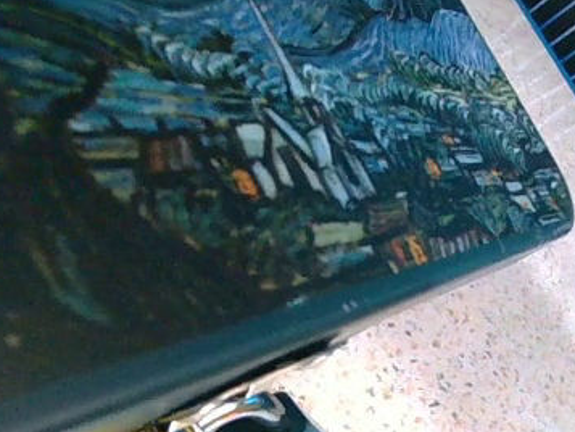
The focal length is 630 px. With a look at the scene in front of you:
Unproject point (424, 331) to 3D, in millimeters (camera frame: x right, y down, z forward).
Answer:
(44, 37, 197)

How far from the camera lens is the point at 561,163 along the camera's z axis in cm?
38.6

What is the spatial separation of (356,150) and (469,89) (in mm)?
39

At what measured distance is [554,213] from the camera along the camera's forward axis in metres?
0.107

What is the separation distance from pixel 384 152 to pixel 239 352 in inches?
1.44

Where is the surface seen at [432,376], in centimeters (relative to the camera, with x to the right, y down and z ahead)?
(4.4, 4.9, 18.7)

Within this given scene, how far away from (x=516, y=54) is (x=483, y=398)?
1.025 ft

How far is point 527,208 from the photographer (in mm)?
102

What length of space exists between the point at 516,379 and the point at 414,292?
16.6 cm

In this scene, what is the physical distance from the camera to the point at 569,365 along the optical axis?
0.253 metres

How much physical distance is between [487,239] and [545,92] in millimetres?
395

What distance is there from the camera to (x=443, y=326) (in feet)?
0.674

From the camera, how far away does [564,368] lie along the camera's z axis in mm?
249

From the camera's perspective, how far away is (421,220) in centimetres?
8.1

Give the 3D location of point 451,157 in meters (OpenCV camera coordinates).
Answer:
(0.024, -0.009, 0.092)

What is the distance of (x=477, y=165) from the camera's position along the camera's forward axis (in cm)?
9.6

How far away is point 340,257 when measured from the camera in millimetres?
69

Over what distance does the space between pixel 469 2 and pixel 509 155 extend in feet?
1.157
